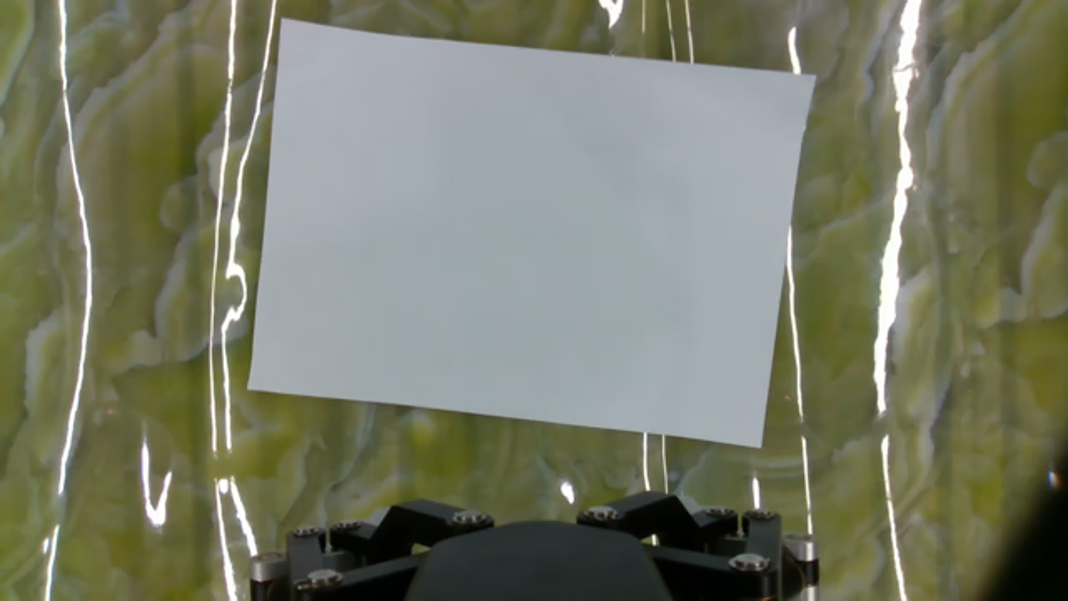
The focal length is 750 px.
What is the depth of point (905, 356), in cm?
44.8
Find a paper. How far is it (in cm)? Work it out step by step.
Pixel: (531, 197)
Endpoints: (267, 204), (783, 261)
Apparent span = √((783 - 267)² + (261 - 204)²) = 519 px
True span ≈ 30.2 cm
Depth = focal length × true span / apparent span = 750 × 30.2 / 519 = 43.6 cm
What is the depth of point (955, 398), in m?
0.450
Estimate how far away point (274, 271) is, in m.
0.439
